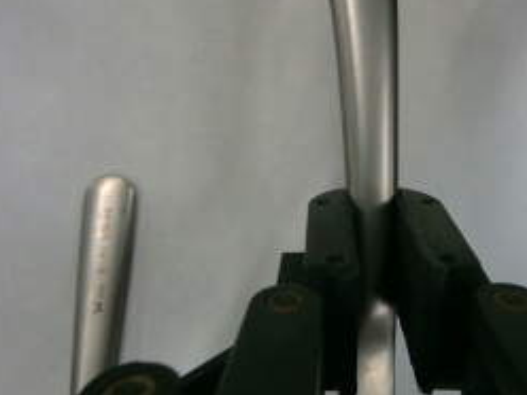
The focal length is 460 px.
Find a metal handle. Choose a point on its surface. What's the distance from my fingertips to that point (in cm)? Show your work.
Where the fingertips would meet: pixel (372, 226), depth ≈ 11.4 cm
Metal handle: pixel (107, 232), depth ≈ 13.1 cm
Ahead = object depth - fingertip depth = 13.1 - 11.4 = 1.7 cm
Right of the fingertips ≈ -7.4 cm
Down from the fingertips ≈ 0.3 cm
Distance = √(ahead² + right² + down²) = √(1.7² + (-7.4)² + 0.3²) = 7.6 cm
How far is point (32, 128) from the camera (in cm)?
12.7
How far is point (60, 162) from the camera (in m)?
0.13
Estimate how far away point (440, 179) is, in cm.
15.5
